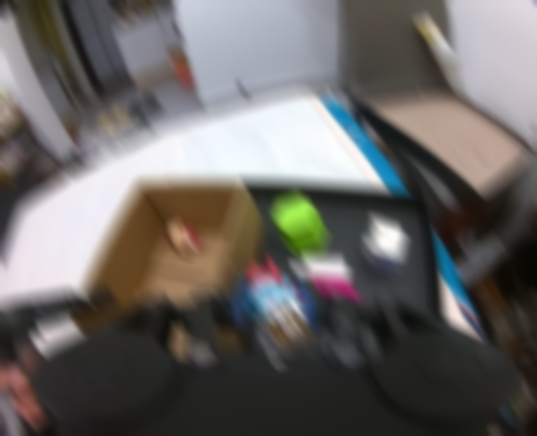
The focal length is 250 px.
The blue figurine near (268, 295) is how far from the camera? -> By my estimate, the blue figurine near (268, 295) is 132 mm from the camera.
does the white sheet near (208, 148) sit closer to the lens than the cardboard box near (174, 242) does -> Nope
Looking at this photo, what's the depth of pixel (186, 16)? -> The photo places pixel (186, 16) at a depth of 908 mm.
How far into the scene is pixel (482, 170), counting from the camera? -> Pixel (482, 170) appears at a camera distance of 370 mm.
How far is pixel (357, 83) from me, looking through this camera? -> Pixel (357, 83) is at a depth of 571 mm.
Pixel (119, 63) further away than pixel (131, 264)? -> Yep
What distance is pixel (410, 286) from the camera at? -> The camera sees pixel (410, 286) at a depth of 263 mm.
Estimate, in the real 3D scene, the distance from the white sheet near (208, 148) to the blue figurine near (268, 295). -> The white sheet near (208, 148) and the blue figurine near (268, 295) are 408 mm apart.
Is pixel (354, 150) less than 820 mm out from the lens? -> Yep
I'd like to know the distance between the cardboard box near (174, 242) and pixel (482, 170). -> The vector from the cardboard box near (174, 242) to pixel (482, 170) has a length of 562 mm.
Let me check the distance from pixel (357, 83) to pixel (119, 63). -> The real-world distance between pixel (357, 83) and pixel (119, 63) is approximately 2982 mm.
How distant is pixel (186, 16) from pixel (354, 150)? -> Pixel (354, 150) and pixel (186, 16) are 1219 mm apart.
